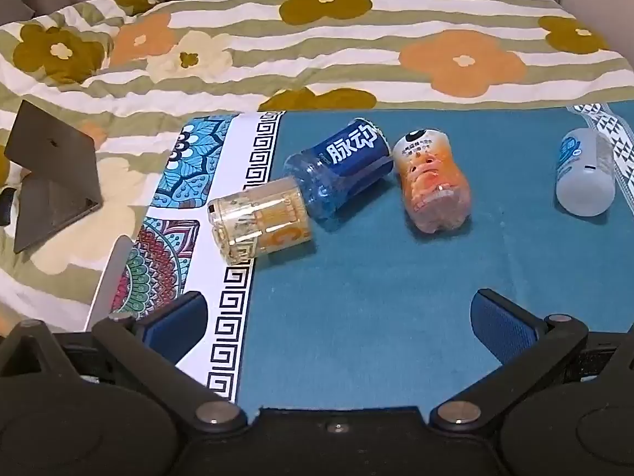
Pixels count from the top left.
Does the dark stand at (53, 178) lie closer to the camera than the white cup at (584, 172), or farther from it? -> Farther
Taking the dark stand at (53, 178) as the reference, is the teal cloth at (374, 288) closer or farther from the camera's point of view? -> Closer
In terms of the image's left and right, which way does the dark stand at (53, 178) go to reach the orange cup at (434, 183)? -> Right
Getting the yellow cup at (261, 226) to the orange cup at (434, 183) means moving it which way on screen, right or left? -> Right
